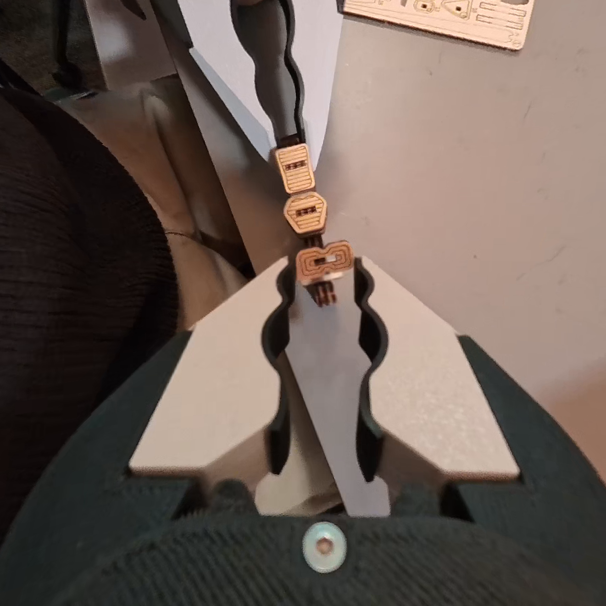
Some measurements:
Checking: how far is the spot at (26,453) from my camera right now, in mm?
About 179 mm from the camera.
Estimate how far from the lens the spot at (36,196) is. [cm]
The depth is 18.4 cm.
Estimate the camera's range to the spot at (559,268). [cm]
Depth: 18.6 cm.
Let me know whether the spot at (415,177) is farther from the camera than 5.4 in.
yes
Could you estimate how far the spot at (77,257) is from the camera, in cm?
Roughly 19.7 cm from the viewpoint.
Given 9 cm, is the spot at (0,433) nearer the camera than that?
no
